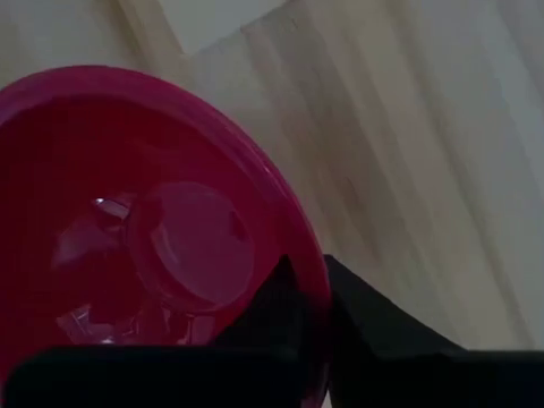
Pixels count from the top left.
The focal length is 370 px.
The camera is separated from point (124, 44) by 13.5 centimeters.
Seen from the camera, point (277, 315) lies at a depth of 6.8 centimeters.
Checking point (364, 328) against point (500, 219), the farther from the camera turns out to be point (500, 219).
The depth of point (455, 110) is 12.8 centimeters.
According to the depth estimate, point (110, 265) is 12.7 centimeters from the camera.
